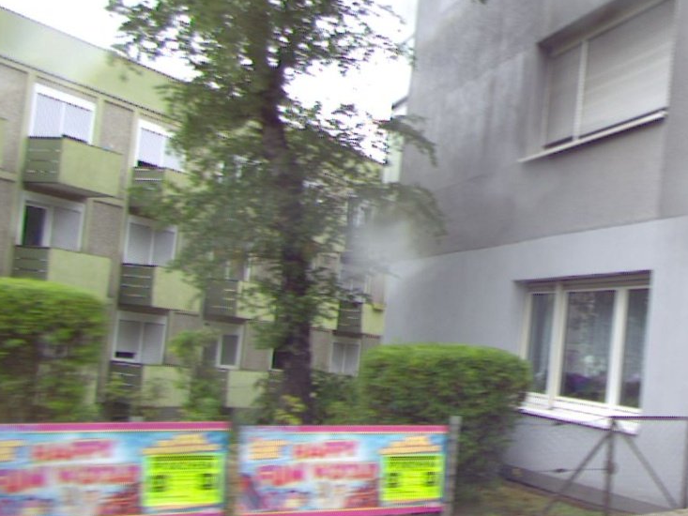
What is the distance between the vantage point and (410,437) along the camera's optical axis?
6.47 meters

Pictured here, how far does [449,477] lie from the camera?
714 cm

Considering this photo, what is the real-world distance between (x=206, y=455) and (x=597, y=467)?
13.2 ft

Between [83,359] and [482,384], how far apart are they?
9.79 ft

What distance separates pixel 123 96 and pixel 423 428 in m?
24.4

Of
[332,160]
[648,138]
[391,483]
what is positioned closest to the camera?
[391,483]

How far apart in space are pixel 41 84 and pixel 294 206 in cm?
1721

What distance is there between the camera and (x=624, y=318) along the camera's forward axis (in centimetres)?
903

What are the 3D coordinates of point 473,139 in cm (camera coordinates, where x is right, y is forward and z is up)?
(176, 1251, 155)

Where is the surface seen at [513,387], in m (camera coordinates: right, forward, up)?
(1.44, 7.75, -1.05)

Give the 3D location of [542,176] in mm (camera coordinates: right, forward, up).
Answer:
(2244, 10397, 902)

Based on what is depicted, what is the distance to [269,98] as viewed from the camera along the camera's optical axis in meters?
11.8

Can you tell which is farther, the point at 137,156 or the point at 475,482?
the point at 137,156

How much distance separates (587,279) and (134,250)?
22.0 metres

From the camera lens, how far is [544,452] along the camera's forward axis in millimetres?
9576

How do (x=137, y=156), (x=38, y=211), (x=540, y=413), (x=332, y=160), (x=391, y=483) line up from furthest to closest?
1. (x=137, y=156)
2. (x=38, y=211)
3. (x=332, y=160)
4. (x=540, y=413)
5. (x=391, y=483)

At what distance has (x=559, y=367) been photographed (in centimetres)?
1020

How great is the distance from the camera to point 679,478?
729 centimetres

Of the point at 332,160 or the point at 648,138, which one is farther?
the point at 332,160

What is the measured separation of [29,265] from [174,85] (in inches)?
654

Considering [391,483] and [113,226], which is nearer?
[391,483]

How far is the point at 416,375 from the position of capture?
7.26m

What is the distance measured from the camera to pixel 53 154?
26202 mm
